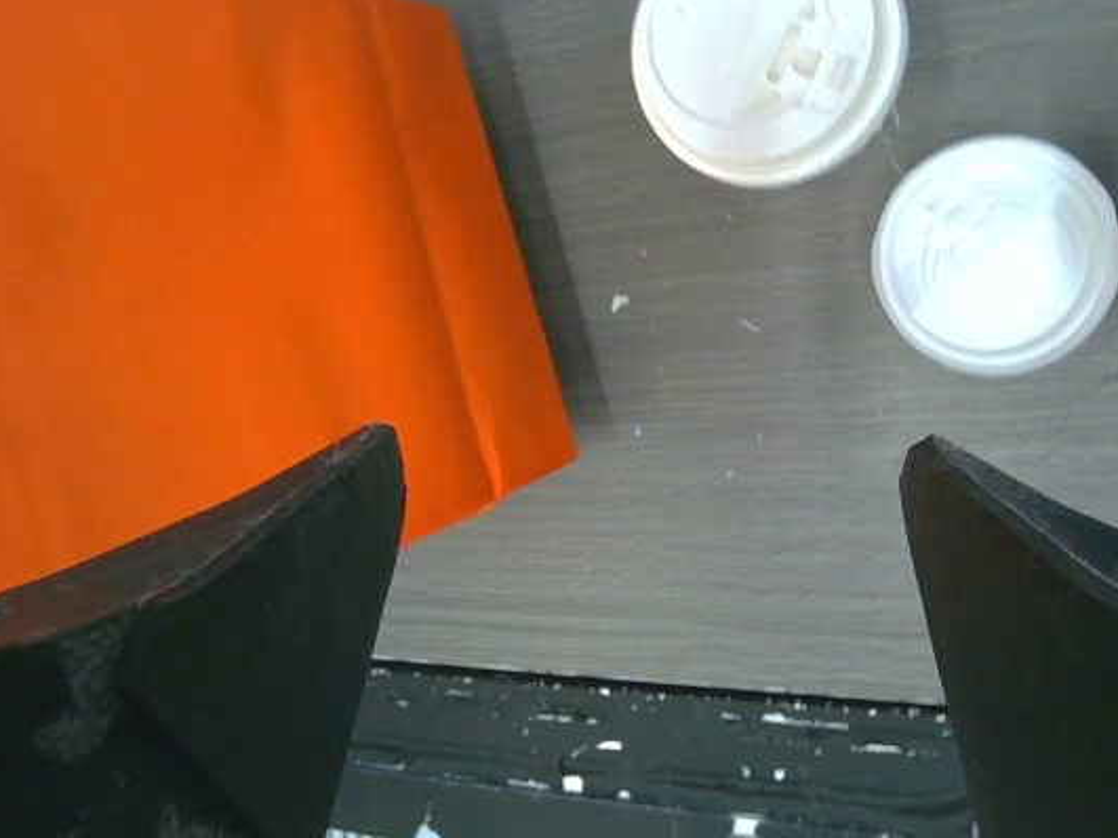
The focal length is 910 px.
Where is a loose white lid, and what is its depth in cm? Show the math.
Location: (999, 255)
Edge pixels: (997, 135), (997, 375)
Apparent size = 375 − 135 = 240 px
Actual size ≈ 9.4 cm
Distance = focal length × actual size ÷ apparent size = 910 × 9.4 ÷ 240 = 35.6 cm
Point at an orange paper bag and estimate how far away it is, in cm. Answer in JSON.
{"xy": [104, 249], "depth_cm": 27.6}
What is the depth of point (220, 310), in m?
0.302
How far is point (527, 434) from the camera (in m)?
0.407
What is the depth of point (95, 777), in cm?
7.0
